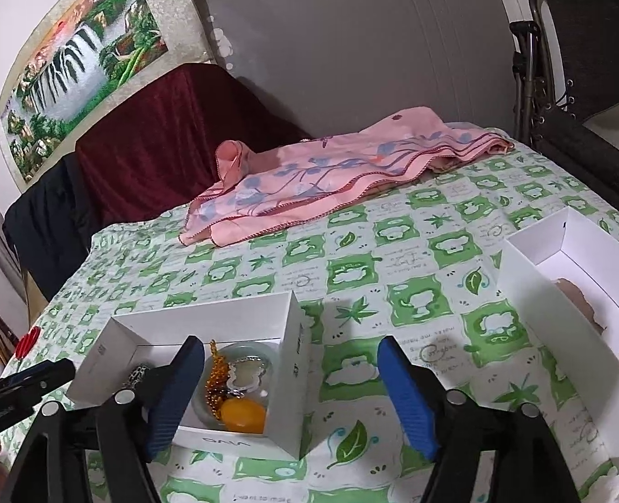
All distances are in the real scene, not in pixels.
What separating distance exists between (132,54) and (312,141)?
0.572 metres

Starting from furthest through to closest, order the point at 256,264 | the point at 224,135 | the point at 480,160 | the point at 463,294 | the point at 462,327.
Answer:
1. the point at 224,135
2. the point at 480,160
3. the point at 256,264
4. the point at 463,294
5. the point at 462,327

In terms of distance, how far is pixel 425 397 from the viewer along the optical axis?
0.072m

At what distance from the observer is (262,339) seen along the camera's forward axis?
194 mm

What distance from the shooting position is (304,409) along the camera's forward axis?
146 millimetres

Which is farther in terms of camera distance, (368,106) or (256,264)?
(368,106)

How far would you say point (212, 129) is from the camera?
47.4 cm

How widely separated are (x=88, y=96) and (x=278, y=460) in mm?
1005

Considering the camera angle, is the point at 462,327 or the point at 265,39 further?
the point at 265,39

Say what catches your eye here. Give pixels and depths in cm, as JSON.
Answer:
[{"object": "silver pendant", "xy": [247, 374], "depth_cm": 16.3}]

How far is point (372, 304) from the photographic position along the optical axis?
200 mm

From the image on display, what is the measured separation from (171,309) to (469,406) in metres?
0.200

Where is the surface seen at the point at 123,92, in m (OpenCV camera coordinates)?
(-0.514, -0.467, 0.575)

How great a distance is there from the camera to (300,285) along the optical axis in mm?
243

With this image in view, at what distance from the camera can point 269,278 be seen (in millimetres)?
265

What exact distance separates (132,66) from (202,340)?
0.778m

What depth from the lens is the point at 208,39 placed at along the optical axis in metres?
0.529

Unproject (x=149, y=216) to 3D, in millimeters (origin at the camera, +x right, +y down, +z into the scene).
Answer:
(-372, -88, 579)
